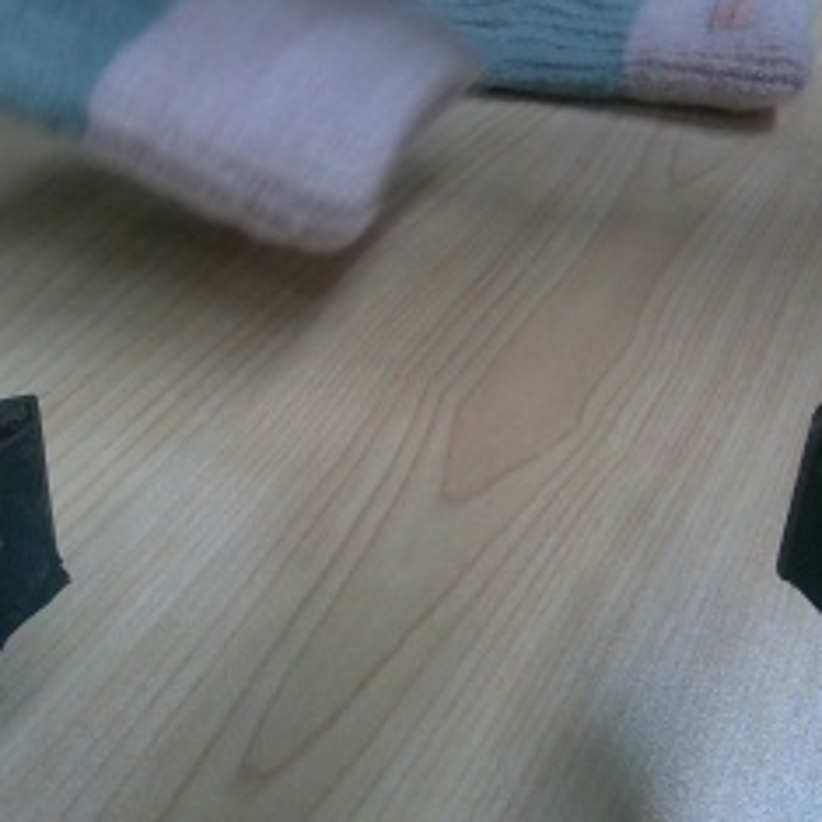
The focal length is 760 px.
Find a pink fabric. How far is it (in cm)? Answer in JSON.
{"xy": [260, 106], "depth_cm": 14.7}
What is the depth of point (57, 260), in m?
0.19
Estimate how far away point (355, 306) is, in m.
0.18
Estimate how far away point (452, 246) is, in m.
0.19
